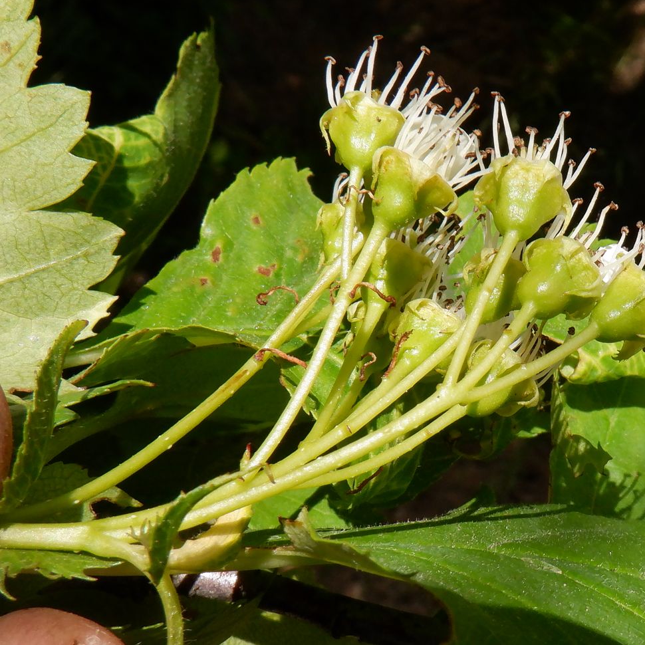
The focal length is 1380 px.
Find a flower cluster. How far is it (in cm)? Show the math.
Location: (499, 266)
Edge pixels: (320, 126), (630, 352)
Size in the image = sqrt((630 - 320)^2 + (352 - 126)^2) = 384 px
Physical size ≈ 2.6 cm
Distance from the camera = focal length * physical size / size in the image = 1380 * 2.6 / 384 = 9.3 cm
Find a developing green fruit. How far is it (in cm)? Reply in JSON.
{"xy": [522, 194], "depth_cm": 9.0}
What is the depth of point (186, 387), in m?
0.100
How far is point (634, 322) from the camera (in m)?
0.090
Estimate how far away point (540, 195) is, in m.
0.090
